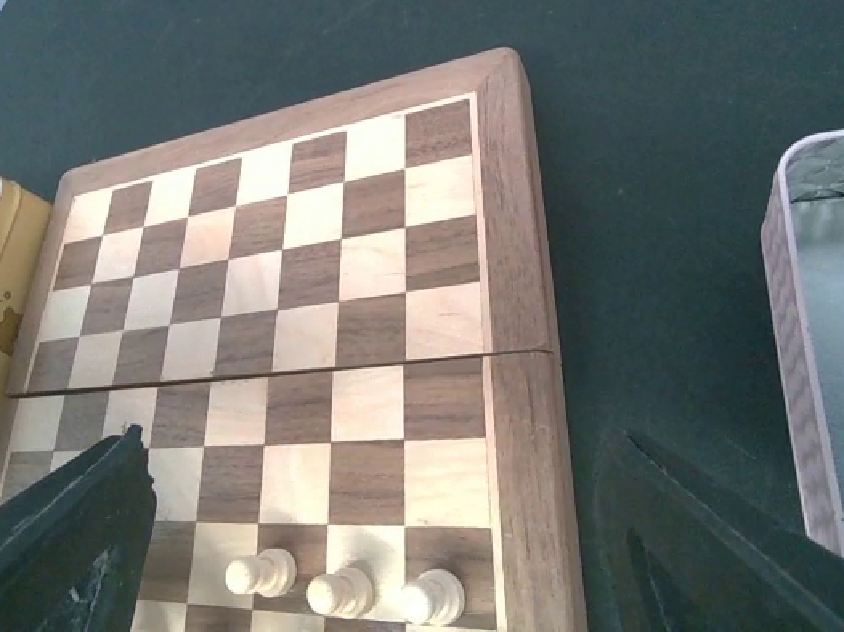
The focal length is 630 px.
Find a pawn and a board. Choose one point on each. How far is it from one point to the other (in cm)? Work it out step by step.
Pawn: pixel (267, 575), depth ≈ 21.8 cm
Board: pixel (302, 291), depth ≈ 27.8 cm
Difference in the image plane ≈ 9.6 cm
Depth difference = 27.8 - 21.8 = 6.0 cm
Straight-line distance = √(difference in the image plane² + depth difference²) = √(9.6² + 6.0²) = 11.3 cm
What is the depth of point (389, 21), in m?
0.36
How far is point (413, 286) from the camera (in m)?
0.26
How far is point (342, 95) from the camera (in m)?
0.32
